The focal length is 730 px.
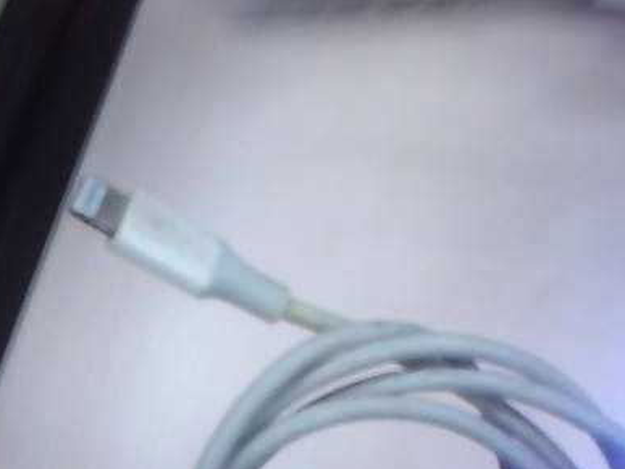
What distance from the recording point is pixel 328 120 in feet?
1.116

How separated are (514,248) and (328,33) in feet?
0.441

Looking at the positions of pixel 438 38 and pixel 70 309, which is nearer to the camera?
pixel 70 309

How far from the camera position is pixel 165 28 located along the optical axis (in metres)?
0.360

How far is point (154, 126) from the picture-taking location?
13.40 inches

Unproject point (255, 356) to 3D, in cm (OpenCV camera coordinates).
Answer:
(-2.3, 5.0, 29.9)

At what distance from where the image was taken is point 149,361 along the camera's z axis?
0.299 m

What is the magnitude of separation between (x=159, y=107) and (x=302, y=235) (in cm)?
9.4

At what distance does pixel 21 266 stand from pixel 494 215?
0.205 metres

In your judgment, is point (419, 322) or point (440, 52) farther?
point (440, 52)

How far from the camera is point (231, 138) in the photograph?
0.338 metres

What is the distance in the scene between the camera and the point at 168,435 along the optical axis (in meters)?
0.288

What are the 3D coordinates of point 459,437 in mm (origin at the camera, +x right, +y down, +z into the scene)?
(56, 78, 286)

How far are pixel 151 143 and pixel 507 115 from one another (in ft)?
0.532

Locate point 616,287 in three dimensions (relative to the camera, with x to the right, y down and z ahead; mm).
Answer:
(122, 22, 309)

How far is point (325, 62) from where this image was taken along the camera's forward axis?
1.154 feet

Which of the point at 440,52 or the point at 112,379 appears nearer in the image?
the point at 112,379

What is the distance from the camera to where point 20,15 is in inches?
12.09

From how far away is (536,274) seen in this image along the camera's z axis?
311mm

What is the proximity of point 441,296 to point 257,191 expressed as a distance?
9.2 cm

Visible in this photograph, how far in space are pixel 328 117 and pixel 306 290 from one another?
0.276 ft
